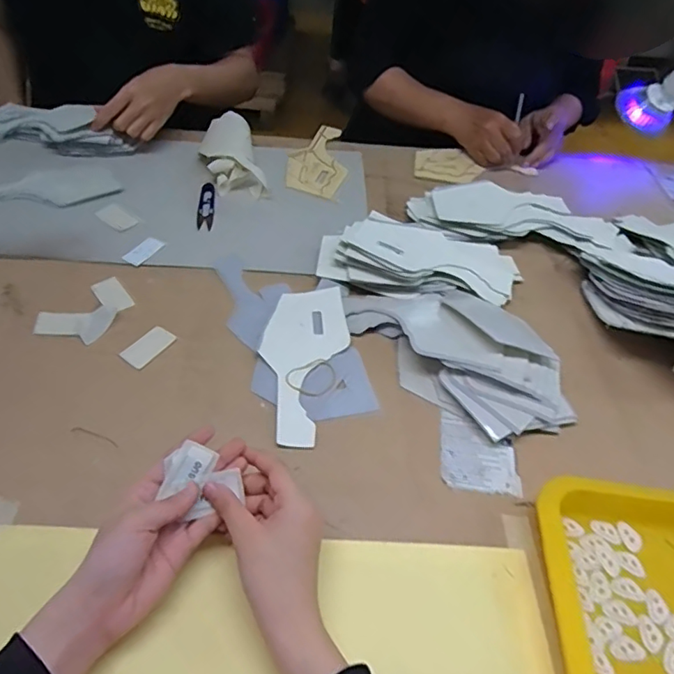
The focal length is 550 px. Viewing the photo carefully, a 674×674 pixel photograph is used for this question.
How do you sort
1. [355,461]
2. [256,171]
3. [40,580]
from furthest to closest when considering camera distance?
1. [256,171]
2. [355,461]
3. [40,580]

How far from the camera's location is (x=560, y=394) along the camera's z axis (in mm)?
562

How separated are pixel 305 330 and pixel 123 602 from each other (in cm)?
31.3

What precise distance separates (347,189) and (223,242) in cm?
21.5

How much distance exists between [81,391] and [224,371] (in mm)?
141

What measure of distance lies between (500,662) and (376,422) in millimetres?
214

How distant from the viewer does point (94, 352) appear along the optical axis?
0.559 metres

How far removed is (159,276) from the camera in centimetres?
65.1

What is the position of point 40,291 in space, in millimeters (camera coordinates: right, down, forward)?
(-333, -51, 594)

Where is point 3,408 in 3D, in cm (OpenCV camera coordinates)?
(-32.1, 6.8, 51.3)

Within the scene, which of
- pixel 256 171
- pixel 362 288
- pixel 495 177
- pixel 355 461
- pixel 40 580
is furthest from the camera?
pixel 495 177

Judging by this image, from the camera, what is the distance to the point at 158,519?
1.312 ft

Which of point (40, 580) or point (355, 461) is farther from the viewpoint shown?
point (355, 461)

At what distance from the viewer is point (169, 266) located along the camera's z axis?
26.05 inches

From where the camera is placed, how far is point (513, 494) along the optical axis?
0.516 meters

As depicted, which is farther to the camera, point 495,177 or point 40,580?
point 495,177

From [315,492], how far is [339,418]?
8.0 centimetres

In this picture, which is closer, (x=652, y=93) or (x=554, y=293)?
(x=554, y=293)

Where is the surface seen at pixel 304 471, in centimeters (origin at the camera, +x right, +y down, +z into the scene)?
(-3.1, 12.2, 50.5)

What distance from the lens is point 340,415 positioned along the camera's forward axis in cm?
54.6

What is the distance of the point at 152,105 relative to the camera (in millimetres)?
742

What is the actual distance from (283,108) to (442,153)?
63.70 inches

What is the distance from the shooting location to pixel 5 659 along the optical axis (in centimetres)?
35.2
